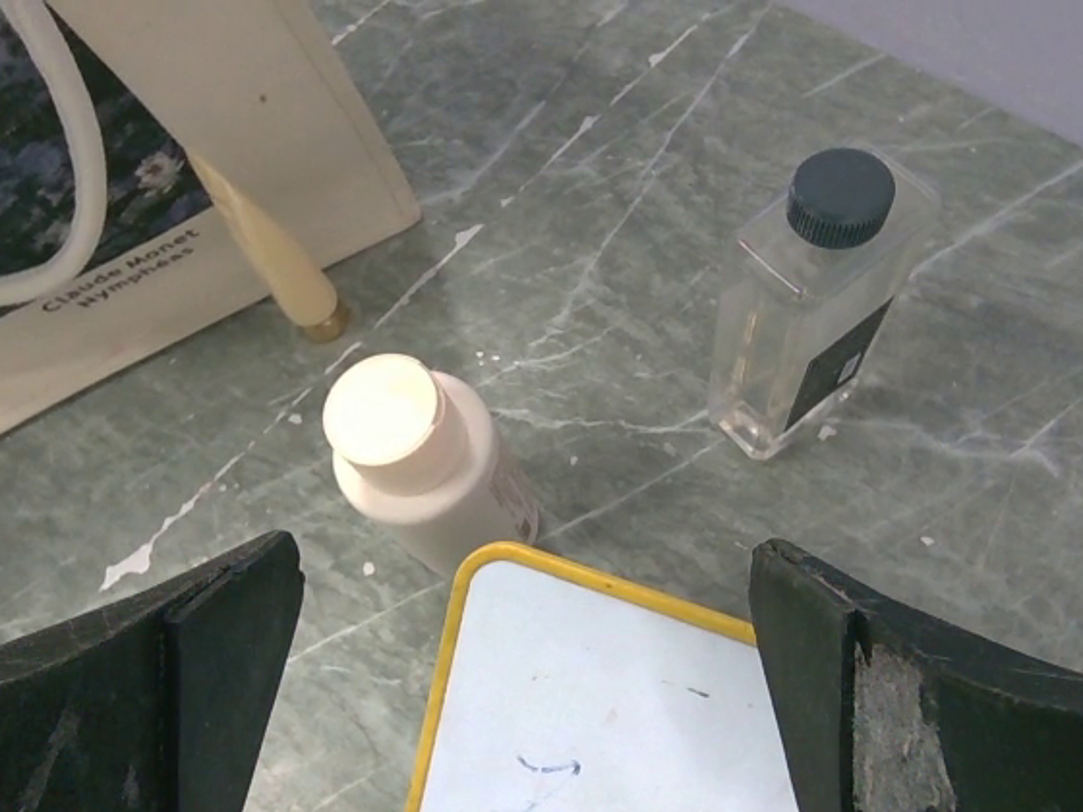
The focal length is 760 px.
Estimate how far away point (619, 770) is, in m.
0.275
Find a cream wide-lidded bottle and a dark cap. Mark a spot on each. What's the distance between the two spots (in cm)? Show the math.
Cream wide-lidded bottle: at (426, 468), depth ≈ 29.1 cm
Dark cap: at (842, 192), depth ≈ 26.6 cm
Gap across the image ≈ 17.9 cm
Depth gap = 29.1 − 26.6 = 2.5 cm
Distance = √(gap across the image² + depth gap²) = √(17.9² + 2.5²) = 18.1 cm
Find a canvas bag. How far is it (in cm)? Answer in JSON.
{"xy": [240, 82], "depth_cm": 39.8}
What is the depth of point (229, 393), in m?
0.488
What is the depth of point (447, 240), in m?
0.508
